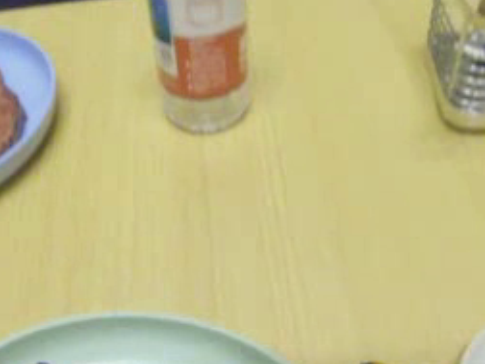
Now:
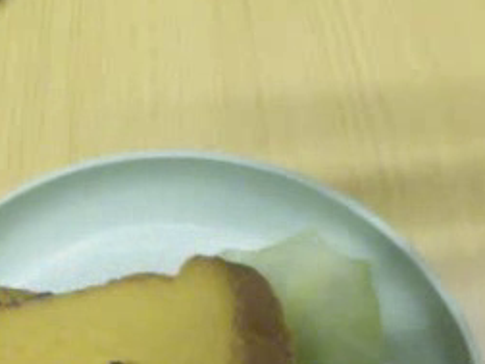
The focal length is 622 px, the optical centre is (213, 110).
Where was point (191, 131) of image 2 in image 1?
[157, 304]
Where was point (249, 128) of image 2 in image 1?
[200, 304]
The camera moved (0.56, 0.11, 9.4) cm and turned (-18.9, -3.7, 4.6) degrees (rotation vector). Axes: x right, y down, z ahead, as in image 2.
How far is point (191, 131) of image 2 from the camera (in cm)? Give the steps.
Same point in image 1: (157, 304)
Lens distortion: too large to triangulate
Depth by eye ≈ 25.0 cm
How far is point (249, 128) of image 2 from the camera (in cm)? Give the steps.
Same point in image 1: (200, 304)
Lens distortion: too large to triangulate
Depth by eye ≈ 24.7 cm
